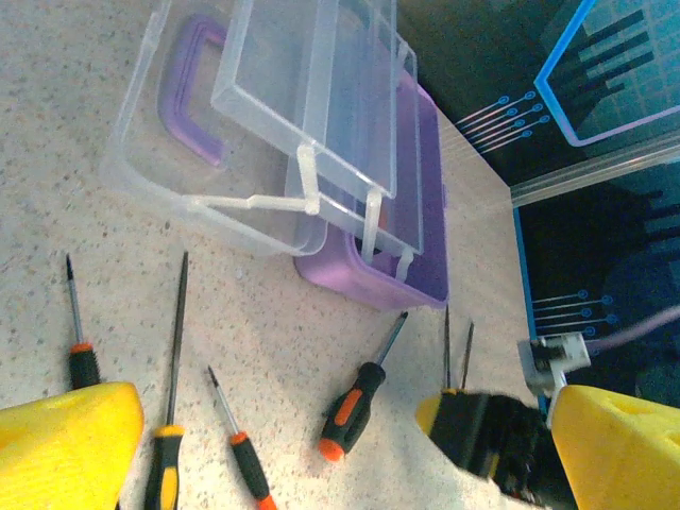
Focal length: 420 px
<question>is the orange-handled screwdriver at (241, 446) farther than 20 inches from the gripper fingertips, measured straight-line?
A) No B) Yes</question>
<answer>A</answer>
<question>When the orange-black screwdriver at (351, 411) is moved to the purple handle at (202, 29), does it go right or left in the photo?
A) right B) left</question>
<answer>B</answer>
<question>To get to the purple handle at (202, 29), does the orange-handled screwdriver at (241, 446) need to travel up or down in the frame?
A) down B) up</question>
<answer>B</answer>
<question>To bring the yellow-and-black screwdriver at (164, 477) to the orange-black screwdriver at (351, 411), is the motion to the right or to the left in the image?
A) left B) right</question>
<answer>B</answer>
